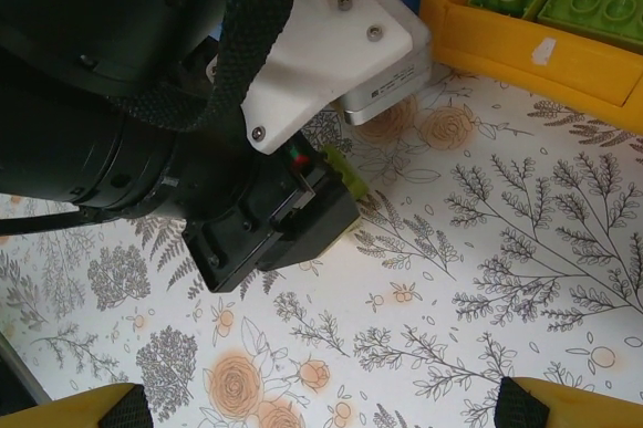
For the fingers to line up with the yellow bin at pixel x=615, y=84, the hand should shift 4.8in to the right.
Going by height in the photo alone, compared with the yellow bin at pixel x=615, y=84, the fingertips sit lower.
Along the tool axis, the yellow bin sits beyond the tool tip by 4.6in.
